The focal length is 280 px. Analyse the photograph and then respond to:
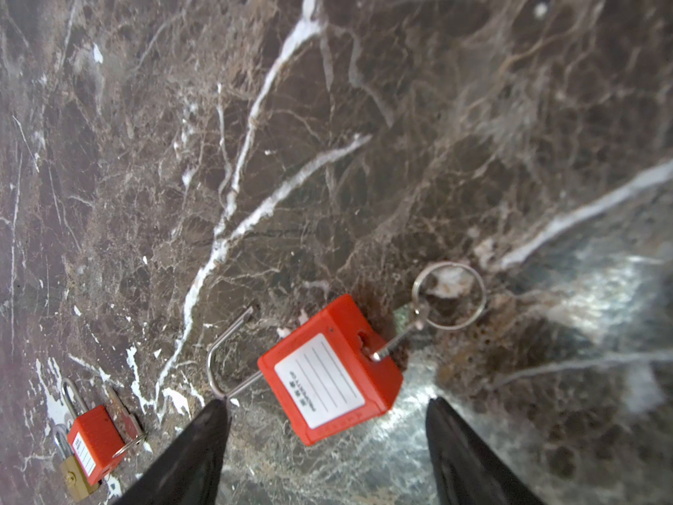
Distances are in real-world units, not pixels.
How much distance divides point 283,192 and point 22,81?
10.33 inches

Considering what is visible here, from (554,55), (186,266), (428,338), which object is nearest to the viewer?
(554,55)

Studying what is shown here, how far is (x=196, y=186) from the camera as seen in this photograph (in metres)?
0.146

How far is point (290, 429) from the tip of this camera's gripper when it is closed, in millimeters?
63

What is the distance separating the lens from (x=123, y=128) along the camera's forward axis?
16.6 cm

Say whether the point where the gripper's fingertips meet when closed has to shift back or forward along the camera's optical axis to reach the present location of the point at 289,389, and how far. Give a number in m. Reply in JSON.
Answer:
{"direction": "forward", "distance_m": 0.018}

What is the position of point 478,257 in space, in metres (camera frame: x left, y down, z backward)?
(-0.046, 0.002, -0.094)

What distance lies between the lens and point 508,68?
84mm

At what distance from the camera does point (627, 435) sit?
3.35 inches

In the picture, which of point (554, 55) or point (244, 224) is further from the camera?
point (244, 224)

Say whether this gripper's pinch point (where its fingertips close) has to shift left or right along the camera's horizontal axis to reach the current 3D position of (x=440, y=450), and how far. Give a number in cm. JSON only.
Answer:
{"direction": "right", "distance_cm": 3.4}

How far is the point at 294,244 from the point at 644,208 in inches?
4.32

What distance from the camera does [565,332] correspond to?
0.087 metres

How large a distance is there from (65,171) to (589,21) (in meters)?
0.298

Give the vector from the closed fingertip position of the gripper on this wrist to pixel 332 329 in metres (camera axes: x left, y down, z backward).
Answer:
(-0.004, -0.026, -0.004)

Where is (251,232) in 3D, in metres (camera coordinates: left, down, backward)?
(0.041, -0.009, -0.134)

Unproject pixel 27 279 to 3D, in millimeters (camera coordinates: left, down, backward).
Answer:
(314, 26, -273)

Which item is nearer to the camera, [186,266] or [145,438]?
[186,266]

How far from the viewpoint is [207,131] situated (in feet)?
0.449

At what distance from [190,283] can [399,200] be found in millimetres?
127

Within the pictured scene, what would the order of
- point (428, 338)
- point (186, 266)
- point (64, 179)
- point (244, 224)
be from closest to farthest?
point (428, 338) < point (244, 224) < point (186, 266) < point (64, 179)

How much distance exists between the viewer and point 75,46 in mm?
174

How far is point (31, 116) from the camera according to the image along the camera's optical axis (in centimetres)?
21.6

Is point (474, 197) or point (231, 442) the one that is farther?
point (231, 442)

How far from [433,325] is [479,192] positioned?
45 mm

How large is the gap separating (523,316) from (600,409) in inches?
1.25

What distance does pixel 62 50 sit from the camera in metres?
0.182
